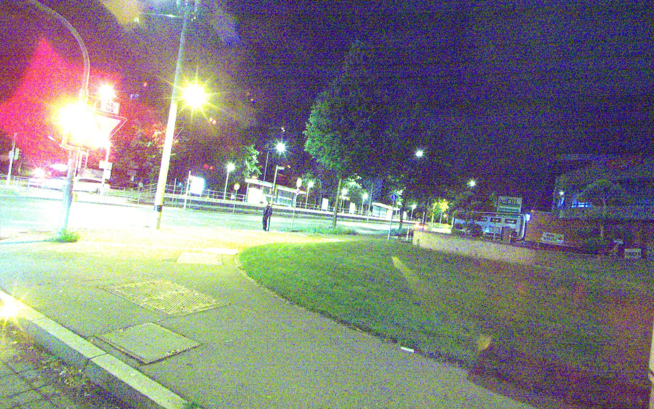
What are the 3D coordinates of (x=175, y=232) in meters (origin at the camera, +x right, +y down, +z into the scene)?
(-5.96, 0.70, 13.10)

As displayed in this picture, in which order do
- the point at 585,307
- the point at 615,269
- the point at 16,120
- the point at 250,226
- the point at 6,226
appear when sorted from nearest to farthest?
1. the point at 585,307
2. the point at 615,269
3. the point at 6,226
4. the point at 250,226
5. the point at 16,120

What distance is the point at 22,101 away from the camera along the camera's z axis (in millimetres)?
41292

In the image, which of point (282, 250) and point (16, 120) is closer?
point (282, 250)

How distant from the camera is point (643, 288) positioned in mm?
6383

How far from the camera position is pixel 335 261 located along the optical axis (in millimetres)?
7210

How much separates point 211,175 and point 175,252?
194 feet

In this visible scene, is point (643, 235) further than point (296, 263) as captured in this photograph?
Yes

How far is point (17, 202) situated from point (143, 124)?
3249cm

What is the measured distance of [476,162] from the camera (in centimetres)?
6081

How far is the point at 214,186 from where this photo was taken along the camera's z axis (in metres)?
65.0

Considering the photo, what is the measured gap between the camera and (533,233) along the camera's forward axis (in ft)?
186

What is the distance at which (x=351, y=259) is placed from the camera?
727cm

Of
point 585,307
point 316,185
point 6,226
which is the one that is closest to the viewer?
point 585,307

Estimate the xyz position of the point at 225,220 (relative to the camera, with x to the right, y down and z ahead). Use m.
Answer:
(-7.49, 0.47, 24.44)

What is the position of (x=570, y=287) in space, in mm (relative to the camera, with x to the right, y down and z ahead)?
(4197, 1234, 5839)

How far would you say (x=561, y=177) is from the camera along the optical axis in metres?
52.9

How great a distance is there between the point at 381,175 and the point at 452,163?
22.4m

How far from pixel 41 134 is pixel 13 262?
15627mm

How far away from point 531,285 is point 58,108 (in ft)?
187

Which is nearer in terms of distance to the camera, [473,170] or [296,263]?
[296,263]

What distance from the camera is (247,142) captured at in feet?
188

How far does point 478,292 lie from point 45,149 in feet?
178
